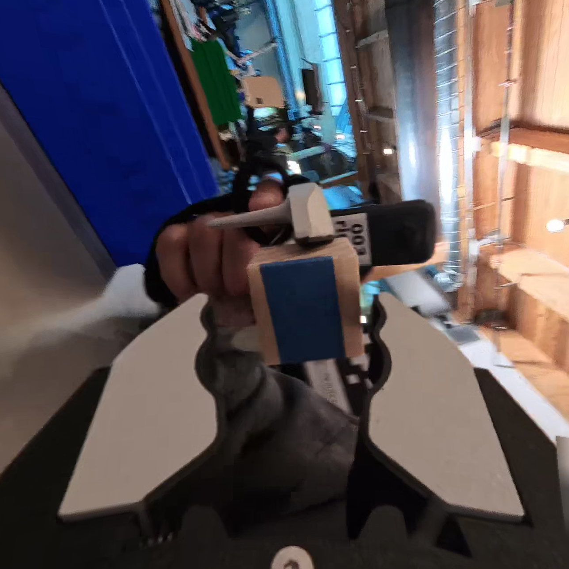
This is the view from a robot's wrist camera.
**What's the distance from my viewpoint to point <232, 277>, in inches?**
8.8 in

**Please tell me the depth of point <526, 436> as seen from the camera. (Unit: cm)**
6.8 cm

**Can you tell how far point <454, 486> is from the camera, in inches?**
2.3 in

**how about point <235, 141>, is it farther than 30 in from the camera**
Yes

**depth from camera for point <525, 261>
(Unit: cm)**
386.0 cm

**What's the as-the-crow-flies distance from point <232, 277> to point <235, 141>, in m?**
1.686 m

